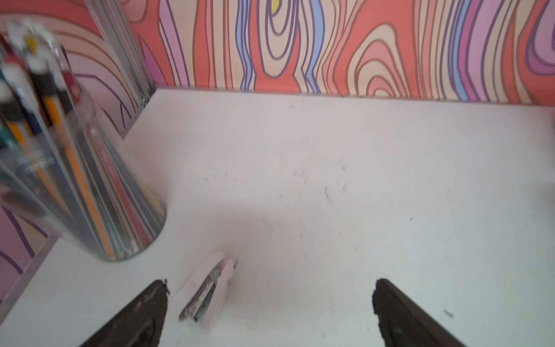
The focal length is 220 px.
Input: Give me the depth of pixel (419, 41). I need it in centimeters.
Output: 37.4 centimeters
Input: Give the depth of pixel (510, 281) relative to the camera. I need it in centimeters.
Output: 22.2 centimeters
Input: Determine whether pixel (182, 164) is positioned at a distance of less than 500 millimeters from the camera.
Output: yes
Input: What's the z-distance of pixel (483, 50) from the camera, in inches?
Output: 15.0 inches
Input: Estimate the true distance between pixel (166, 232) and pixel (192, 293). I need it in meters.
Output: 0.085 meters
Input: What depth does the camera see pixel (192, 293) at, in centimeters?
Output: 18.6 centimeters
